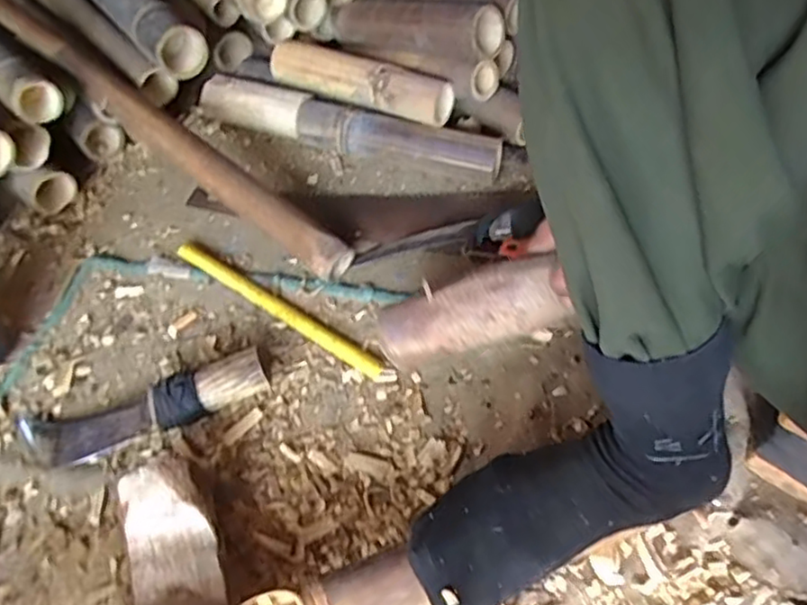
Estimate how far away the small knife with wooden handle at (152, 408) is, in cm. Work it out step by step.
Opposite edges: (27, 449), (267, 374)
True size ≈ 24.0 cm
Size in pixels = √((267 - 27)² + (449 - 374)²) = 251 px
Focal length ≈ 680 px
Distance = focal length × true size / size in pixels = 680 × 24.0 / 251 = 65.0 cm
